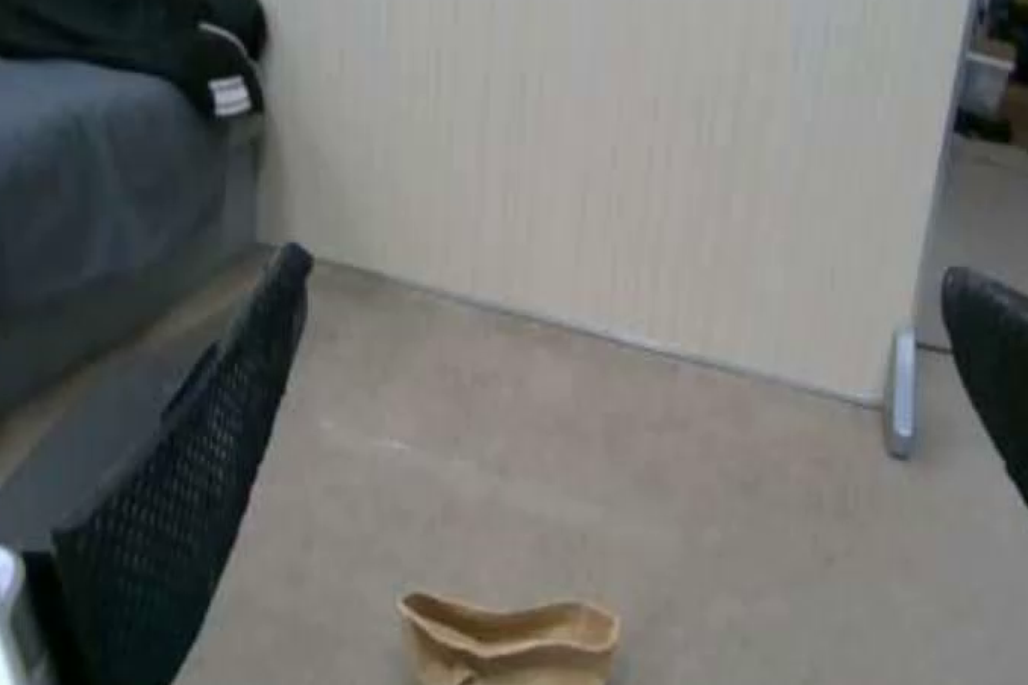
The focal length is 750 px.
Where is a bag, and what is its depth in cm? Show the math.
Pixel: (511, 656)
Opposite edges: (411, 650), (612, 663)
Size in the image = √((612 - 411)² + (663 - 650)²) = 201 px
Actual size ≈ 18.4 cm
Depth = focal length · actual size / size in the image = 750 · 18.4 / 201 = 68.7 cm
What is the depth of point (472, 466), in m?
0.979
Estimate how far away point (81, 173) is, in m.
0.938
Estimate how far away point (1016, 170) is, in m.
3.130
